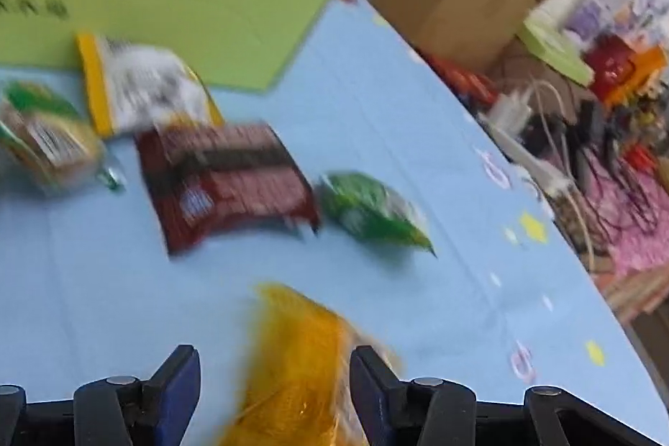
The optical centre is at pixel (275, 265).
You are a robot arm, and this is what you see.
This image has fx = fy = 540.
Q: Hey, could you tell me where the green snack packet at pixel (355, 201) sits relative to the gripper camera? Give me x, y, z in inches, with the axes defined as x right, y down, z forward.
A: (1.5, -0.6, 11.1)
